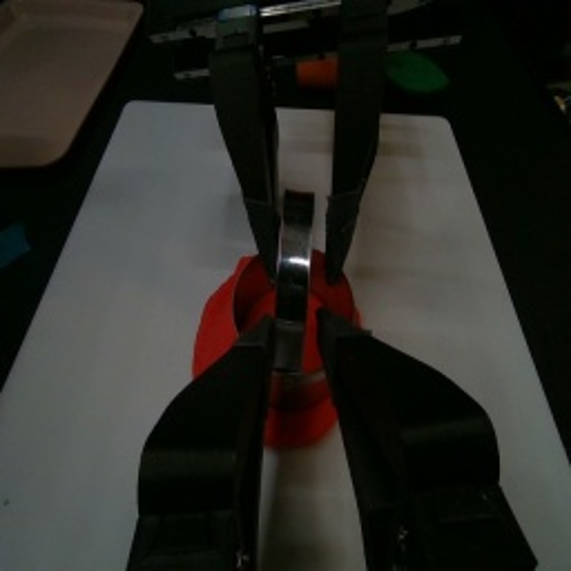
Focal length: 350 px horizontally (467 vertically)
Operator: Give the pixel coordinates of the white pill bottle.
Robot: I don't see a white pill bottle.
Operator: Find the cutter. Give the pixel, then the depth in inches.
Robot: x=297, y=250, 4.9 inches
